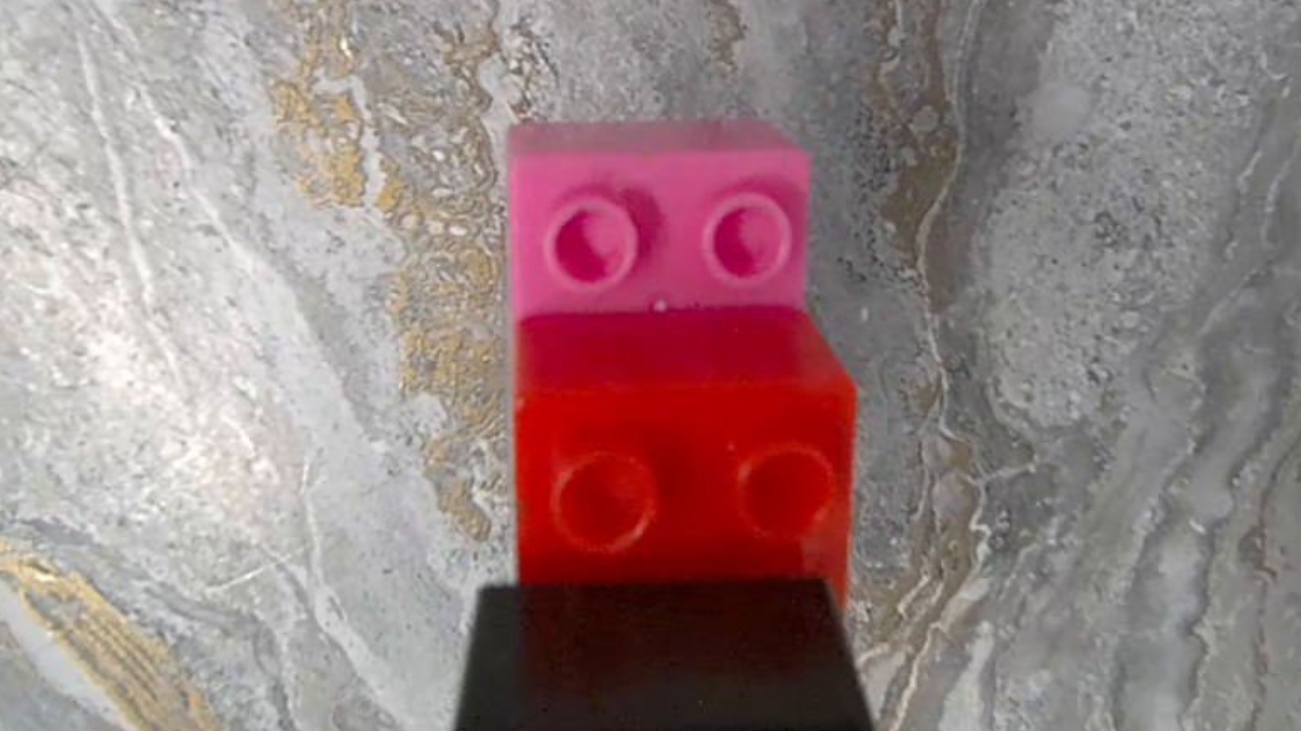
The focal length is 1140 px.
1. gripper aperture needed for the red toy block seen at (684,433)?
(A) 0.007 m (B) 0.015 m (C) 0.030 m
C
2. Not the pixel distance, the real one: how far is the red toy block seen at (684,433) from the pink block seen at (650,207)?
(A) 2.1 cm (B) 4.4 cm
A
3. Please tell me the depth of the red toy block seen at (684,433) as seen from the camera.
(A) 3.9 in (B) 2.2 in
A
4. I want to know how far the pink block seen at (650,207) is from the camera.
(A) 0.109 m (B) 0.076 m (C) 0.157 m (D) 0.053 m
A
